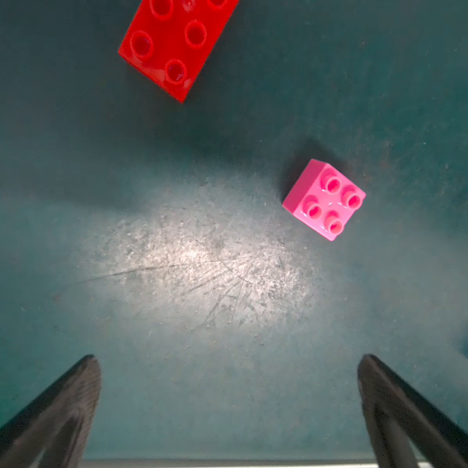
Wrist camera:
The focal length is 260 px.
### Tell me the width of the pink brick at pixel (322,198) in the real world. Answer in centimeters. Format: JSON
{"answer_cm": 3.6}

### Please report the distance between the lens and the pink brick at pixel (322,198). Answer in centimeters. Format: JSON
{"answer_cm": 14.3}

